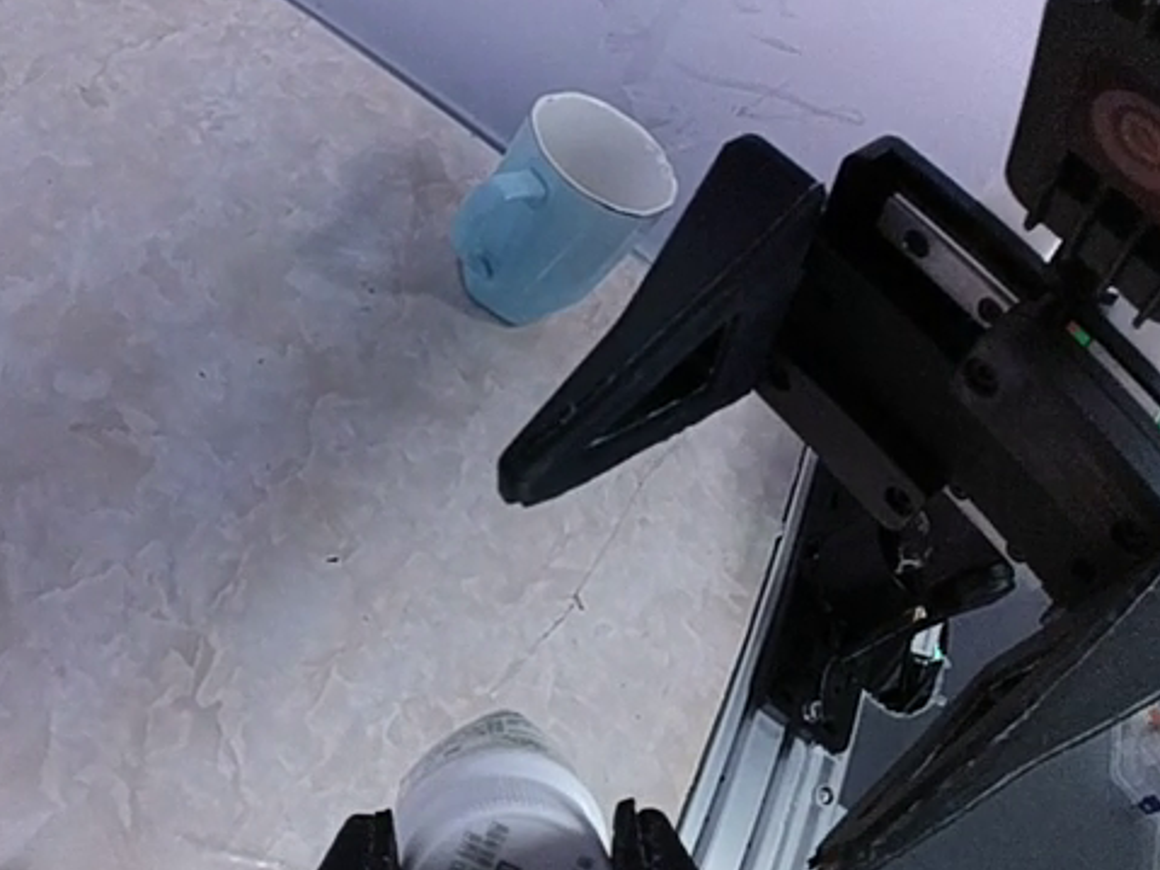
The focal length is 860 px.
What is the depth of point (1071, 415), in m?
0.120
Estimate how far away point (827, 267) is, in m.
0.161
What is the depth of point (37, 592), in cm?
29.2
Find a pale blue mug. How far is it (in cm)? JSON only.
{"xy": [546, 248], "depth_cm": 40.6}
